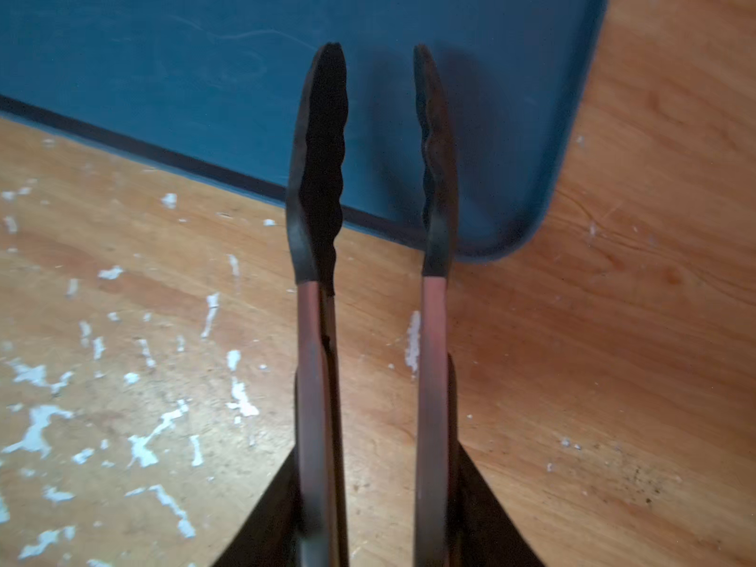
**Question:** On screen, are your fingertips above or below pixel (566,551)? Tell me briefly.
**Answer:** The fingertips appear above pixel (566,551) in the 2D image.

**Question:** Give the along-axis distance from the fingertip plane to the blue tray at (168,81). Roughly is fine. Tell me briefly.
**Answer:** Approximately 0.11 meters.

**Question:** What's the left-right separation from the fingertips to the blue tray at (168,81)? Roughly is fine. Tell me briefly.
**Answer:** Roughly 0.10 meters to the left.

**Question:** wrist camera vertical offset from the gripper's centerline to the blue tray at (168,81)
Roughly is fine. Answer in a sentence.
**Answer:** You need 0.10 meters up.

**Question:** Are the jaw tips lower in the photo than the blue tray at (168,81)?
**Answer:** Yes.

